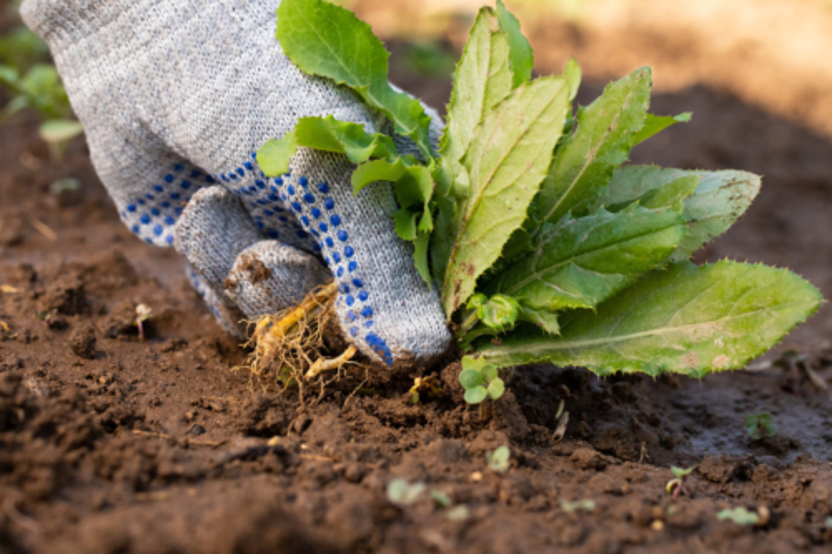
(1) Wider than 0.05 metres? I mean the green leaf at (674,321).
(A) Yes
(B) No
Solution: (B)
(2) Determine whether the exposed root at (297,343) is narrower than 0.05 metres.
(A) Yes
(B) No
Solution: (A)
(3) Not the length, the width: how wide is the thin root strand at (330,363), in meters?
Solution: 0.003 metres
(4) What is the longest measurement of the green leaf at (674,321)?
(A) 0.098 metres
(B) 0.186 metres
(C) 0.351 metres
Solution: (A)
